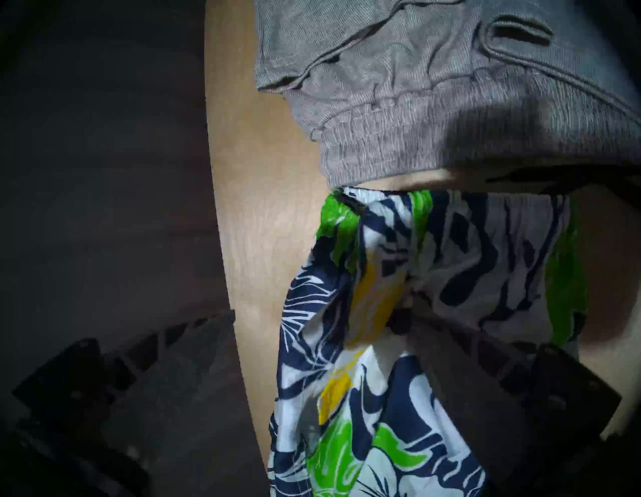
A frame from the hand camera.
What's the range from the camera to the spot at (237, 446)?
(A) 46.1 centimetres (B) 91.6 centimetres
B
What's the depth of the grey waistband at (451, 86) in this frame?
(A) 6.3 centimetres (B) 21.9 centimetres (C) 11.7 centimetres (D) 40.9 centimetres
C
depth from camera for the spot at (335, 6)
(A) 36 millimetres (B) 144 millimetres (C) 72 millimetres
B
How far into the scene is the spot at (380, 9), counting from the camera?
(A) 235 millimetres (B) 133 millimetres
B
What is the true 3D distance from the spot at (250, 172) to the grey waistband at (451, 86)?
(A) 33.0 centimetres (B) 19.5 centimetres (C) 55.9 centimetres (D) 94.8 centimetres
B
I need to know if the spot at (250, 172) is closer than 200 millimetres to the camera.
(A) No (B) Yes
A
